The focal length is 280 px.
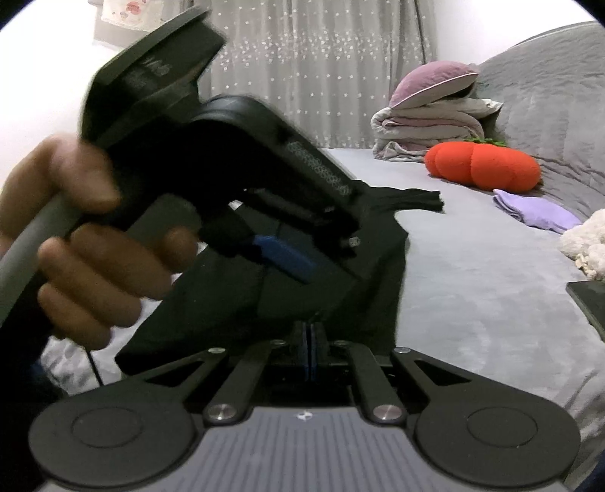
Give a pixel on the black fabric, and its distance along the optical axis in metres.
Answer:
(363, 295), 0.259 metres

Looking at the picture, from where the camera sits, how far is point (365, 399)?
2.40 inches

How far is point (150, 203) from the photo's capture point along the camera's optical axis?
0.375ft

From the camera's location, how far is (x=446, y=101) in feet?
3.18

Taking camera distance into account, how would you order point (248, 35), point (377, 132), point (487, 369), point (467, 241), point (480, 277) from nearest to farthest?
point (487, 369) → point (480, 277) → point (467, 241) → point (377, 132) → point (248, 35)

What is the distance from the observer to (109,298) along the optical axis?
97 mm

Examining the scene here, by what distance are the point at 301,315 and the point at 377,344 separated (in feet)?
0.21

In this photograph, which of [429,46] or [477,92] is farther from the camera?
[429,46]

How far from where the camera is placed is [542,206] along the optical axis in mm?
465

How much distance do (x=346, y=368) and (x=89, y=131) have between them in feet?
0.47

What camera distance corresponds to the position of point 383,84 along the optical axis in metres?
2.18

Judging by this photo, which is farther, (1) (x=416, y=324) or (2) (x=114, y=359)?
(1) (x=416, y=324)

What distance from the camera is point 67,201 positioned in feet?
0.29

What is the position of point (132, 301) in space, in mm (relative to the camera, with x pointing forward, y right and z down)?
(108, -76, 17)

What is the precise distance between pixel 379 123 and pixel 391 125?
0.05 metres

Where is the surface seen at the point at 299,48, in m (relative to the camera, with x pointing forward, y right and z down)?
(2.131, -0.045, -2.055)

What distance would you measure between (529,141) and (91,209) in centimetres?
120.0

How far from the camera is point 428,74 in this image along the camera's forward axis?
0.88m
